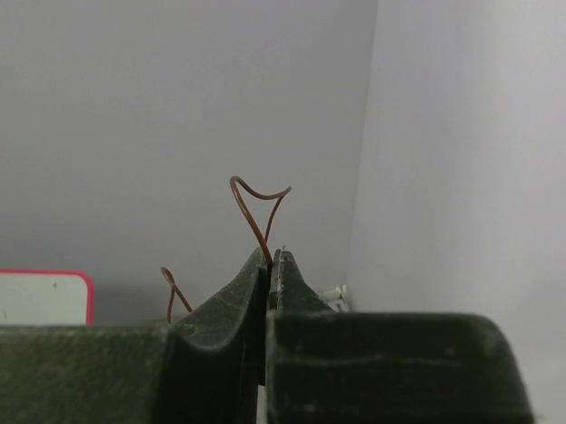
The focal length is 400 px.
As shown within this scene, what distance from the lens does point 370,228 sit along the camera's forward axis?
0.73 metres

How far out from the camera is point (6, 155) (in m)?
0.58

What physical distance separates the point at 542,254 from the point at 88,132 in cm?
60.1

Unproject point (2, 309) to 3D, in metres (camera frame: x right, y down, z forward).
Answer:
(-0.391, 0.135, 0.550)

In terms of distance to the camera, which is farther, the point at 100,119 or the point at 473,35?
the point at 100,119

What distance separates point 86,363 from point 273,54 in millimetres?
611

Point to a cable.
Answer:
(247, 210)

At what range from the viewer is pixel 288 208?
0.75 m

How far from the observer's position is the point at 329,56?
61.1 cm

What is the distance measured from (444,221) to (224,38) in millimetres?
396

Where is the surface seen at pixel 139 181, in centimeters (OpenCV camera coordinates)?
(-23.5, -5.1, 64.9)

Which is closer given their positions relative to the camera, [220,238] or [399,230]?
[399,230]

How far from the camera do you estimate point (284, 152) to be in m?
0.69

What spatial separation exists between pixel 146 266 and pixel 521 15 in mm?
676

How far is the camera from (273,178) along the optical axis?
27.77 inches

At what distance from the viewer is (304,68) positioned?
0.61 metres

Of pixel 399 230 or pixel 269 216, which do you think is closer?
pixel 399 230

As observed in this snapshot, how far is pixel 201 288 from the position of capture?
0.80 m
